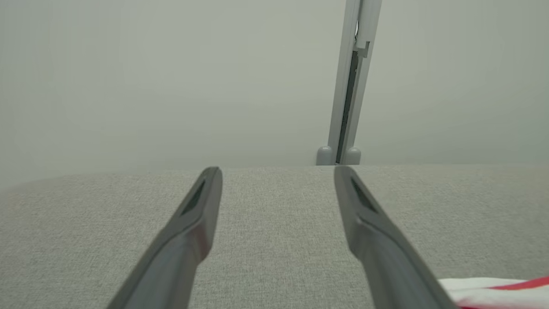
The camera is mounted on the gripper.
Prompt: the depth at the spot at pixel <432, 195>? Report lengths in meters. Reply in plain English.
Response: The photo places the spot at pixel <432, 195> at a depth of 0.349 m.

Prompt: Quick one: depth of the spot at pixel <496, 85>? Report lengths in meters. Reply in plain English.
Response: From the lens, the spot at pixel <496, 85> is about 0.677 m away.

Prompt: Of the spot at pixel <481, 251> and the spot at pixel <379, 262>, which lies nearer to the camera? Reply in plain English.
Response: Between the spot at pixel <379, 262> and the spot at pixel <481, 251>, the nearer to the camera turns out to be the spot at pixel <379, 262>.

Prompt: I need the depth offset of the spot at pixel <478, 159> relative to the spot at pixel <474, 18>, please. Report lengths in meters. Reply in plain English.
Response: Seen from the camera, the spot at pixel <478, 159> lies further off than the spot at pixel <474, 18> by about 0.172 m.

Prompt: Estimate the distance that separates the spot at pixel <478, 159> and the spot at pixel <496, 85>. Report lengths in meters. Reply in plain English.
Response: The real-world distance between the spot at pixel <478, 159> and the spot at pixel <496, 85> is approximately 0.213 m.

